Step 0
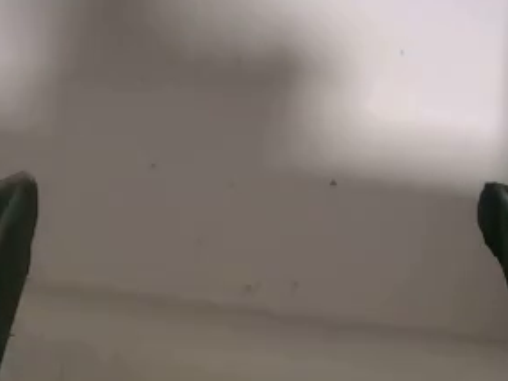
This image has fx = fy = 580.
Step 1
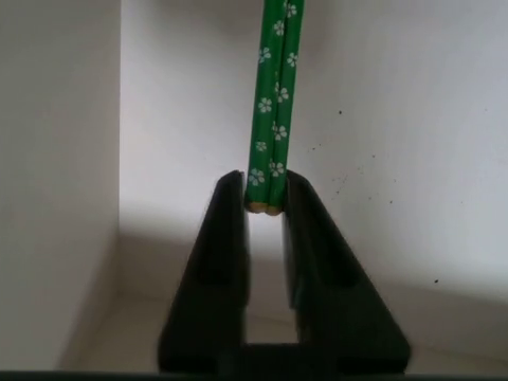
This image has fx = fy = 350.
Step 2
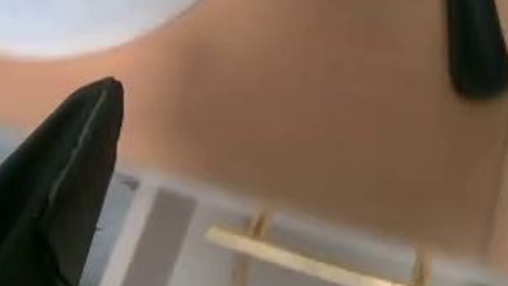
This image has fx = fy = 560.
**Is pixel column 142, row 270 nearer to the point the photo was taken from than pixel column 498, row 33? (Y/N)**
N.

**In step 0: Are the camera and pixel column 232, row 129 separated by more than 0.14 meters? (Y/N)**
Y.

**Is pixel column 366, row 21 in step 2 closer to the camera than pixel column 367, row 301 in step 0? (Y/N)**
Y.

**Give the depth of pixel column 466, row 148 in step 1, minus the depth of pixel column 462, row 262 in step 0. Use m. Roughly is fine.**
-0.08

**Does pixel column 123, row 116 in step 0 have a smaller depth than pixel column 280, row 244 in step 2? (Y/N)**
Y.

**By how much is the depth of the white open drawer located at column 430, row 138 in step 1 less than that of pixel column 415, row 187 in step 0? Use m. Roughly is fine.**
0.09

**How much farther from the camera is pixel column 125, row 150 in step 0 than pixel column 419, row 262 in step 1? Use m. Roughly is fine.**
0.04

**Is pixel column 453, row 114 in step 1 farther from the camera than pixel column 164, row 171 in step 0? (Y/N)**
N.

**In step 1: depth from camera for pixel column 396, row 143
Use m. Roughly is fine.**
0.20

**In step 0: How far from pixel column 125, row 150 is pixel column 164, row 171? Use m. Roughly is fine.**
0.02

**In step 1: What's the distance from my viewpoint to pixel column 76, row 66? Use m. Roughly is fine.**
0.15

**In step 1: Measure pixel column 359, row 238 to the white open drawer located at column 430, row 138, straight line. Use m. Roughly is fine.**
0.07

